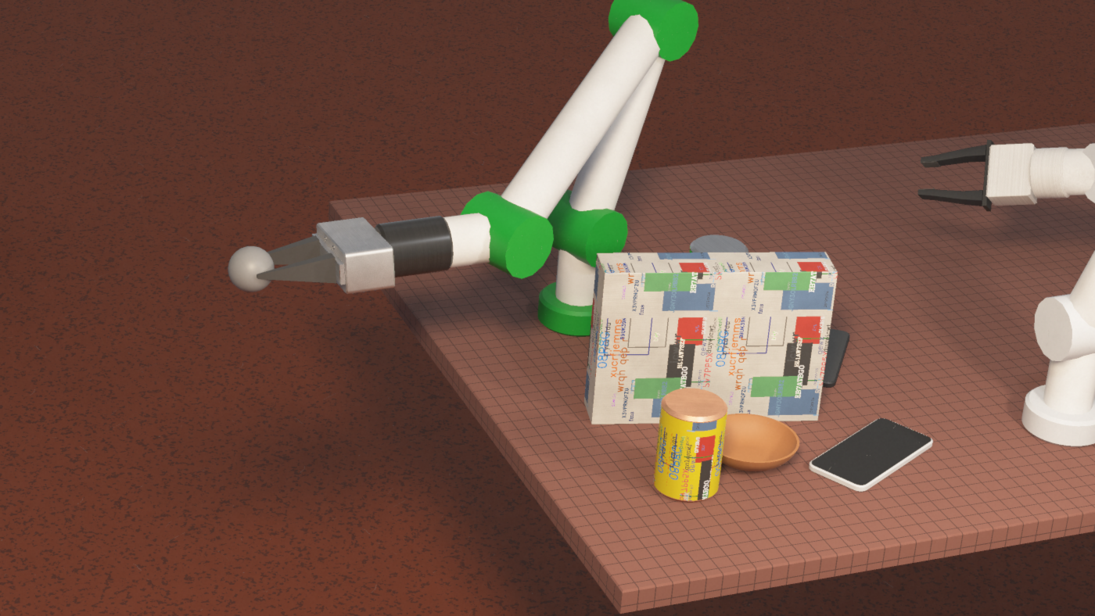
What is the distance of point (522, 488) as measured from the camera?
167.28 inches

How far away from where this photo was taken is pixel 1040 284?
10.950 feet

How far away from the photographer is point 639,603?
2613mm

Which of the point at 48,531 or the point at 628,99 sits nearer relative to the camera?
the point at 628,99

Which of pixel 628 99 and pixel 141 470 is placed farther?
pixel 141 470

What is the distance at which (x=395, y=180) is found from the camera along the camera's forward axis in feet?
17.592

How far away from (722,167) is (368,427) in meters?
1.057

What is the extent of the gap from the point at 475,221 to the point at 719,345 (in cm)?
33.7

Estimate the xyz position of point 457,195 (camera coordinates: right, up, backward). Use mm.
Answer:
(-127, 157, -3464)

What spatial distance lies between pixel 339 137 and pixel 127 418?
134.5 centimetres

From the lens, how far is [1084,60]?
633.0 cm

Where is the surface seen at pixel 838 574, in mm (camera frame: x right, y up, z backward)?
(319, -291, -2703)

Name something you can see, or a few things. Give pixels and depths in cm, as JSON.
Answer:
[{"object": "box", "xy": [709, 332], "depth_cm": 287.6}, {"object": "can", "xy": [690, 445], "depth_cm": 272.8}]

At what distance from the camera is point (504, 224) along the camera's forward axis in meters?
2.752

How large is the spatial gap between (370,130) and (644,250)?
2.338m

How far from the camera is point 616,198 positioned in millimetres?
3070

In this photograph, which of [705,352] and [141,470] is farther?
[141,470]

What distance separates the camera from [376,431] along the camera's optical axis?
4387mm
